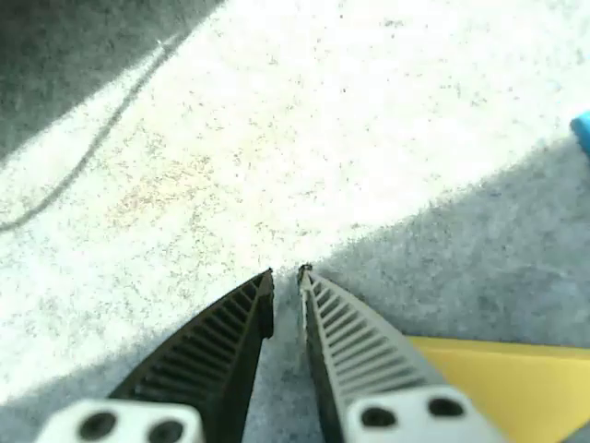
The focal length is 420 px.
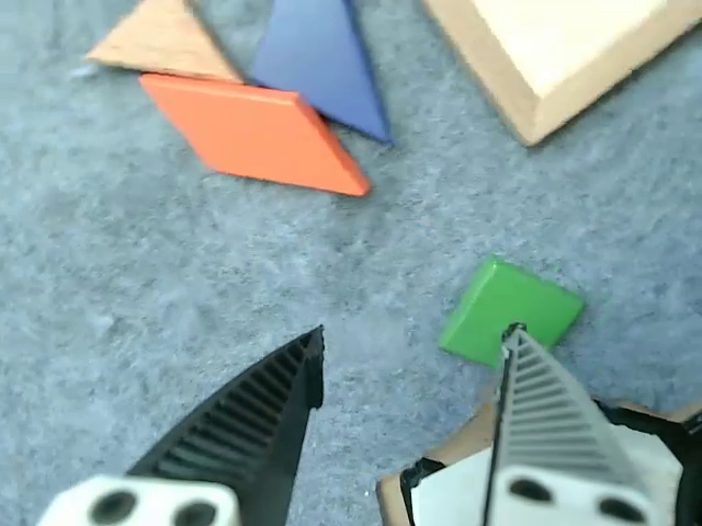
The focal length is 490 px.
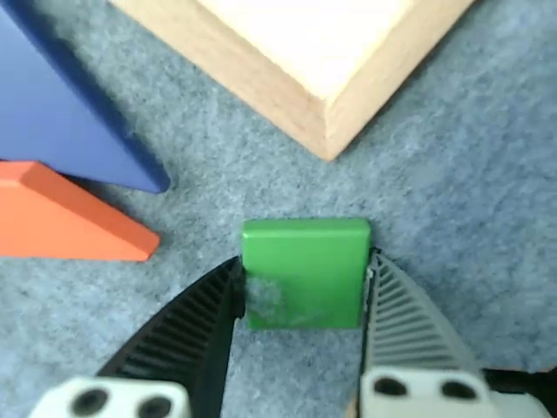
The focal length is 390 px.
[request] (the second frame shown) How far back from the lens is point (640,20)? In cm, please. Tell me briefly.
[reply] Looks like 13.4 cm.
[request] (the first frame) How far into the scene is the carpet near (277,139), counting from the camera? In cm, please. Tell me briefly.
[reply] Roughly 13.1 cm from the viewpoint.
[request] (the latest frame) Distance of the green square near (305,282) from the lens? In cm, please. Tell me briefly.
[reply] It's 11.1 cm away.
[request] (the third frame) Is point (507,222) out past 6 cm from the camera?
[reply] yep
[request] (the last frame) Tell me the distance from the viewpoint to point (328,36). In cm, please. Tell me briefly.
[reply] Looks like 8.8 cm.
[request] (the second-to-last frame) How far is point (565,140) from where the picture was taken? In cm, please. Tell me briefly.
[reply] I'd say 15.0 cm.
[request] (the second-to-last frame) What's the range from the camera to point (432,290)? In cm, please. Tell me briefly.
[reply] The depth is 16.8 cm.
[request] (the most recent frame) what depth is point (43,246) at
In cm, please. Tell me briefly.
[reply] It's 10.1 cm away.
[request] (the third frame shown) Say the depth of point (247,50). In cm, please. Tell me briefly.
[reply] It's roughly 8.5 cm from the lens.
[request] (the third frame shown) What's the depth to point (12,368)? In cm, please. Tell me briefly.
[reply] The camera is 13.7 cm from point (12,368).
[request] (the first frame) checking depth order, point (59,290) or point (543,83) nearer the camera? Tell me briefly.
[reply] Going with point (543,83).
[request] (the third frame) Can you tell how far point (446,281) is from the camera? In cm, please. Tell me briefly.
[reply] 12.2 cm.
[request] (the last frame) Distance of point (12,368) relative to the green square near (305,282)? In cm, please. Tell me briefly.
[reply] ~11.0 cm
